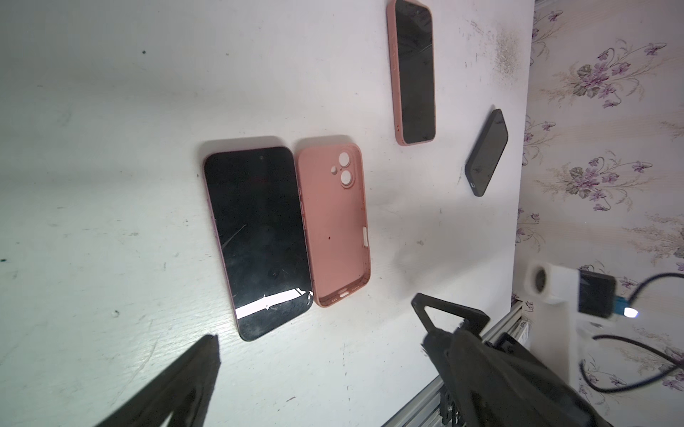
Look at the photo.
**Question:** A person stands in front of the camera, facing it. Which of their hands, left or right, is nearer to the black phone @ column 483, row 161?
**Answer:** left

**Question:** Would the black phone have to move leftward in the picture to reach its centre?
**Answer:** yes

